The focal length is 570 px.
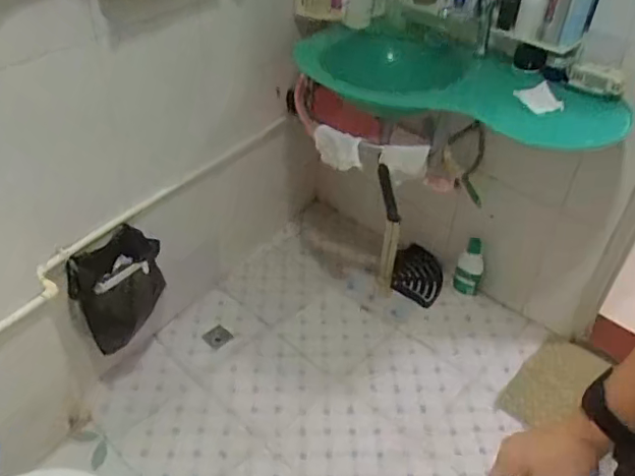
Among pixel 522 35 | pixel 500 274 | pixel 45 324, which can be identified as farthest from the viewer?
pixel 500 274

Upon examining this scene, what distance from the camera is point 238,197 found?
1950 mm

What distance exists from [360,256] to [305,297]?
26.6 centimetres

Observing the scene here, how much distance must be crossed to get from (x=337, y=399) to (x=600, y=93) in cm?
105.1

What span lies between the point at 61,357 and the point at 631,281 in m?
1.68

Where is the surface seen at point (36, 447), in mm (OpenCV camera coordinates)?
(-716, 532, 1438)

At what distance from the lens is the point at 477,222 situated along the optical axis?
1789 millimetres

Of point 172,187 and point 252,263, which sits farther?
point 252,263

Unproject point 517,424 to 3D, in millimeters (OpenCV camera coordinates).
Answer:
(538, 502, 1520)

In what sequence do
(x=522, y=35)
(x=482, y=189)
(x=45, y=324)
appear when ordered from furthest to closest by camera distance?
(x=482, y=189), (x=45, y=324), (x=522, y=35)

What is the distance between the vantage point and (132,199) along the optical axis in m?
1.70

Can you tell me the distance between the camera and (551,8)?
1.21m

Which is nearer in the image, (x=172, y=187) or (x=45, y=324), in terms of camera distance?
(x=45, y=324)

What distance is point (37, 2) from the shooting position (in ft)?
3.46

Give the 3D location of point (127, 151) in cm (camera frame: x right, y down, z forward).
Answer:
(-53.3, -24.4, 158.9)

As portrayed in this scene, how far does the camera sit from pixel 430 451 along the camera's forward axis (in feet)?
4.98

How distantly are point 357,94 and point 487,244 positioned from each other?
2.322 ft

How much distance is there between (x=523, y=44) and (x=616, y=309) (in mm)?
937

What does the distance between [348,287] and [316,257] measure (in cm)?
16.2

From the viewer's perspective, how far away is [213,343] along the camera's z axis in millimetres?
1747

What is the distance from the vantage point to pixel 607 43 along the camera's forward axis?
123.7 cm

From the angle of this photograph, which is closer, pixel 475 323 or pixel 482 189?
pixel 482 189

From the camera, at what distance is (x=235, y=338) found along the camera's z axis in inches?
70.32
